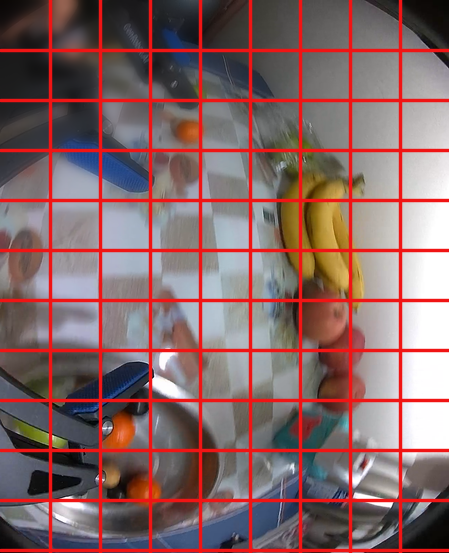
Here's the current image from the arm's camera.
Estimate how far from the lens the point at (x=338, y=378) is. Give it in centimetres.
Roughly 25.5 cm.

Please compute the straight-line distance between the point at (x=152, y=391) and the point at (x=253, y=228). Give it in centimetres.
It comes to 21.3 cm.

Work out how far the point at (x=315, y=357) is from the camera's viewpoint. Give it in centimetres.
The camera is 28.1 cm from the point at (x=315, y=357).

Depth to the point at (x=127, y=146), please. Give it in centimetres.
About 20.4 cm from the camera.

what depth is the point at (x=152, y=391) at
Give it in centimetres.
Looks like 14.7 cm.

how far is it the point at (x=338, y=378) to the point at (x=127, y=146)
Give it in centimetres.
Looks like 43.3 cm.

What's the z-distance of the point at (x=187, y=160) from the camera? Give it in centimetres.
23.7 cm.

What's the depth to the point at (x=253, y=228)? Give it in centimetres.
Looks like 25.9 cm.

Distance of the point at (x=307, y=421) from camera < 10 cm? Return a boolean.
False

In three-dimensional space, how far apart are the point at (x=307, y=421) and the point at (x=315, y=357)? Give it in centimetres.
Estimated: 10.1 cm.

